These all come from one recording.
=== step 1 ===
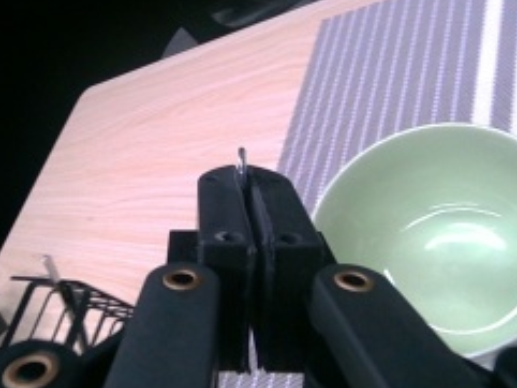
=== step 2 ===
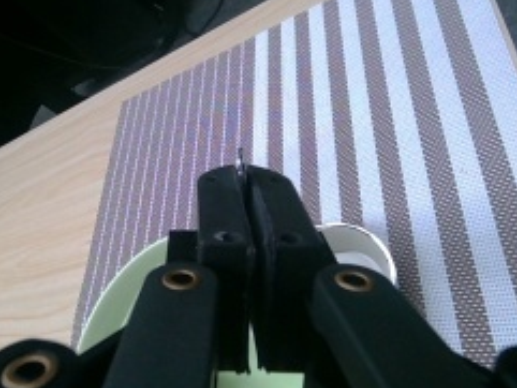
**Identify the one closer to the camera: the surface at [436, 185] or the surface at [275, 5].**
The surface at [436, 185].

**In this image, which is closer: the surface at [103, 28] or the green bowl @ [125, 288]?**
The green bowl @ [125, 288].

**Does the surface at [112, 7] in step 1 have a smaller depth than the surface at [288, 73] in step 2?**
No.

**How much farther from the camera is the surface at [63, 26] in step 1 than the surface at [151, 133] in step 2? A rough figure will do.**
971 mm.

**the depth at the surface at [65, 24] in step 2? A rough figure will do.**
About 1481 mm.

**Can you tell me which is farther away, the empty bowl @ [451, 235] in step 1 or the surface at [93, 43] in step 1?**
The surface at [93, 43] in step 1.

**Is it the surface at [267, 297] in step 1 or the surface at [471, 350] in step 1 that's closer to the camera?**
The surface at [267, 297] in step 1.

